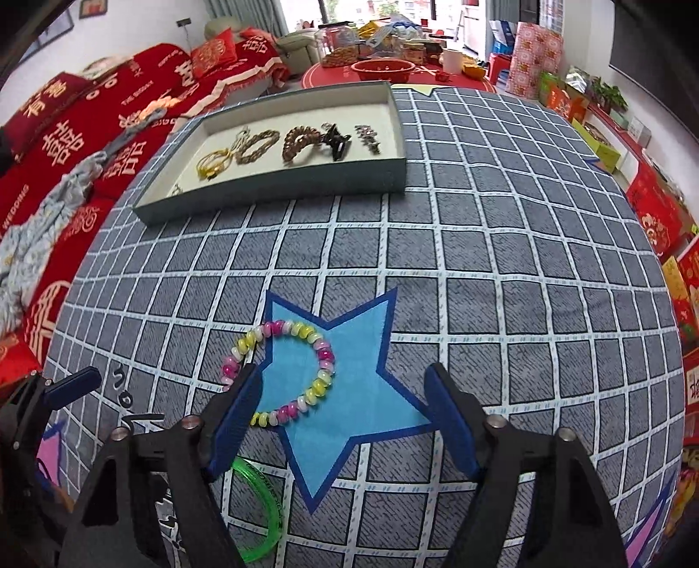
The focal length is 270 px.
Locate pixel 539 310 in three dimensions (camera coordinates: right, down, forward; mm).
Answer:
(133, 8, 145)

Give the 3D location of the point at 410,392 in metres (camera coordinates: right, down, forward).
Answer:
(0.038, 0.052, 0.139)

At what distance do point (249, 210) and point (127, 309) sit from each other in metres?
0.158

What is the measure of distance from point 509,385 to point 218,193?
0.269 m

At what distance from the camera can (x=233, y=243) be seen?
0.210 m

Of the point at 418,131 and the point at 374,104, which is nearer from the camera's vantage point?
the point at 418,131

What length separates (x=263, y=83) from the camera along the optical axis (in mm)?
1478

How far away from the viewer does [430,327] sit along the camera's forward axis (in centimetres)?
15.4

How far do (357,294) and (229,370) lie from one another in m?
0.096

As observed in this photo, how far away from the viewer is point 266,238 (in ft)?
0.675

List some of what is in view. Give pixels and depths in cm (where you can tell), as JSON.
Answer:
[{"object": "bracelet", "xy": [284, 372]}, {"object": "red round table", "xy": [335, 77], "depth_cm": 70.5}]

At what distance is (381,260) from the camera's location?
0.586 ft

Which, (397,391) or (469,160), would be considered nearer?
(397,391)

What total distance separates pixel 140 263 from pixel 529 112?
58.4 centimetres

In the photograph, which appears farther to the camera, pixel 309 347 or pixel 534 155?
pixel 534 155

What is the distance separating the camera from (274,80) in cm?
162.4

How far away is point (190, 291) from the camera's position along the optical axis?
0.195 m

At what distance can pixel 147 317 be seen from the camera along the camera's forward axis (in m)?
0.192
